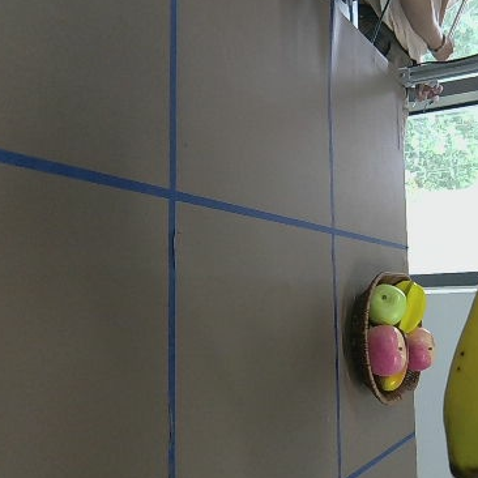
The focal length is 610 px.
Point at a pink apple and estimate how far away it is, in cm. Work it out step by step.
Pixel: (421, 341)
Endpoints: (420, 327), (420, 370)
Apparent span = 370 - 327 = 43 px
True span ≈ 8.0 cm
Distance = focal length · true span / apparent span = 610 · 8.0 / 43 = 113.5 cm
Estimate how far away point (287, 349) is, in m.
0.82
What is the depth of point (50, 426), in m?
0.47
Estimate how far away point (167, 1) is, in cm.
63.9
